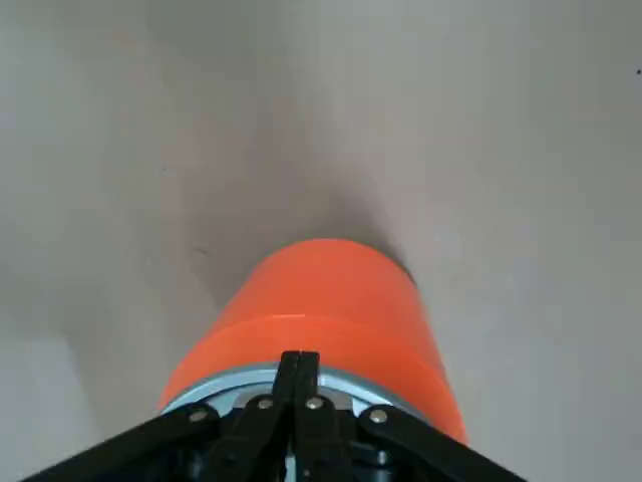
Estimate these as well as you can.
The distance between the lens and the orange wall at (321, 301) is 0.216 metres.
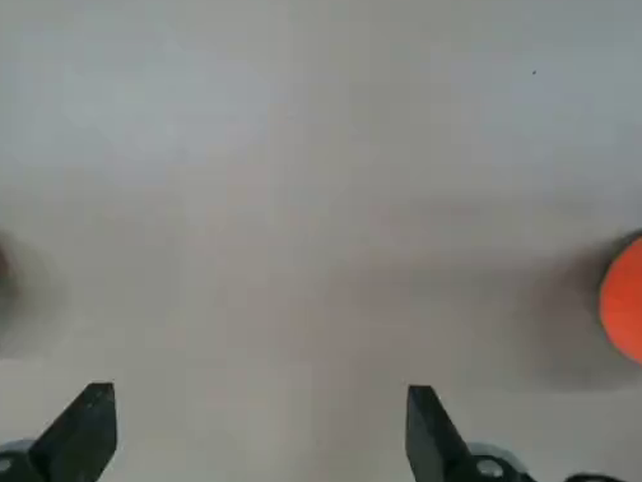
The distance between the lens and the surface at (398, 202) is 0.631 metres.
